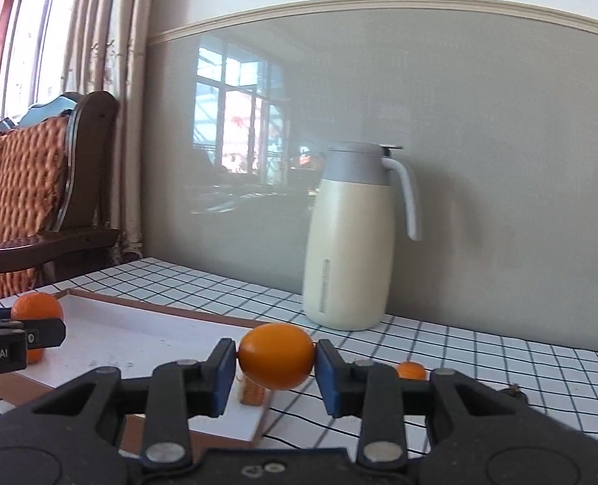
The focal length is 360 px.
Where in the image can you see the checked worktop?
(532, 399)

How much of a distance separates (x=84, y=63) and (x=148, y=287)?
0.671m

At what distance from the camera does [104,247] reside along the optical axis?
782mm

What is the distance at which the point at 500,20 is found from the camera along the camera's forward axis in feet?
1.592

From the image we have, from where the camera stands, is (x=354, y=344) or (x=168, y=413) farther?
(x=354, y=344)

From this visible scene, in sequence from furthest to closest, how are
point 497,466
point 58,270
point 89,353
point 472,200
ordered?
point 58,270 > point 472,200 > point 89,353 > point 497,466

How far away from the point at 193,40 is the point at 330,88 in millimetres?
372

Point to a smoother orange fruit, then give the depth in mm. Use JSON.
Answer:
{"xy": [276, 356], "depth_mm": 129}

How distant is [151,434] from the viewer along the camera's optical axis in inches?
2.28

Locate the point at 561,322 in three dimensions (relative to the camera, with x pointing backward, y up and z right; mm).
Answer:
(-510, -131, 459)

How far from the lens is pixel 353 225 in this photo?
51.2 centimetres

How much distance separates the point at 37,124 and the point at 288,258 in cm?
78.6

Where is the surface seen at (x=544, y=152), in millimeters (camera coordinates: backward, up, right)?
(-496, 151, 404)

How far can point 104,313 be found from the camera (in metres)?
0.459

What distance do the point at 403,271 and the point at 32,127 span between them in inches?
39.96

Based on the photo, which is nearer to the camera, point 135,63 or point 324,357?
point 324,357

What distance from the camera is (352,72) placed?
0.616 meters

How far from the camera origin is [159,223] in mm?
856

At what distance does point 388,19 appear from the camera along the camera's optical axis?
56.9 cm
